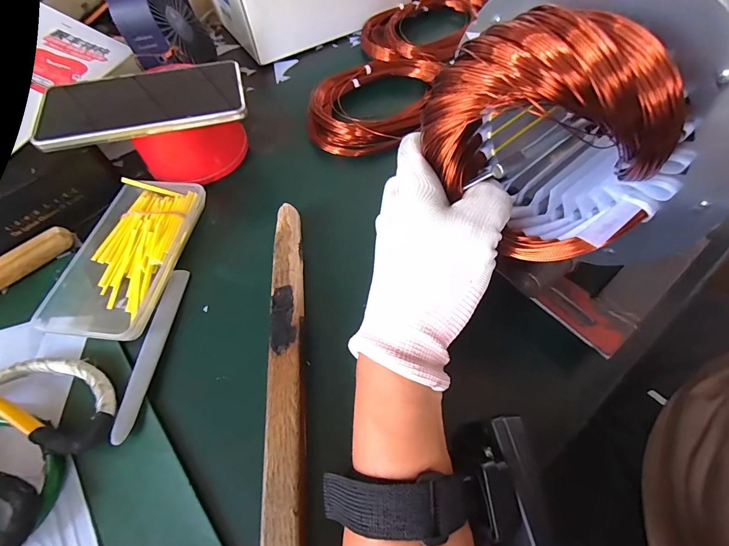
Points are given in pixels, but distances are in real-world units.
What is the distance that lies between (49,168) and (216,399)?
0.781 feet

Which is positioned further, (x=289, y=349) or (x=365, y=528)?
(x=289, y=349)

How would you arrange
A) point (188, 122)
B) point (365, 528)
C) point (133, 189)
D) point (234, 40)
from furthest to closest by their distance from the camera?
point (234, 40) → point (133, 189) → point (188, 122) → point (365, 528)

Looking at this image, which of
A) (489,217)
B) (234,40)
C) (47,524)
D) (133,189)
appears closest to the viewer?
(489,217)

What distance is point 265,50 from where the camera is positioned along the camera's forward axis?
0.45 meters

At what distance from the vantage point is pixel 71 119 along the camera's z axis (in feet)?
1.05

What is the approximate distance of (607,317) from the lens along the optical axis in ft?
0.77

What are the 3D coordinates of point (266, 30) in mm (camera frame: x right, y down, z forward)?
(-118, -293, 433)

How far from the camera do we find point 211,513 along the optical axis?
0.690ft

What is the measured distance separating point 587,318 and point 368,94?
343 mm

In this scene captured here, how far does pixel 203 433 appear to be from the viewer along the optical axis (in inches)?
9.35

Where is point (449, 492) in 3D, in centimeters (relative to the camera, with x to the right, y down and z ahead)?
(3.9, 10.0, 16.3)

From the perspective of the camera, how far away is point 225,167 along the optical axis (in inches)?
13.92

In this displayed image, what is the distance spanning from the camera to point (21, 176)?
28.5 centimetres

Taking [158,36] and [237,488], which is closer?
[237,488]

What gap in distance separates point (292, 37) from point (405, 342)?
1.483ft

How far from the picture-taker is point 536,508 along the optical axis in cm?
18.7

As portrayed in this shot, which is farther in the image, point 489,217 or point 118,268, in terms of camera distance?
point 118,268

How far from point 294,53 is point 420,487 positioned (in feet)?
1.66

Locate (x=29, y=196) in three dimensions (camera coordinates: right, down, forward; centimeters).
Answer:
(-27.9, -6.4, 29.8)

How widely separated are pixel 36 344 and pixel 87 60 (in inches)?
10.88

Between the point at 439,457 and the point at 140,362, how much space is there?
218 millimetres

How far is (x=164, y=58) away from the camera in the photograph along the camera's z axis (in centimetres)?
36.7
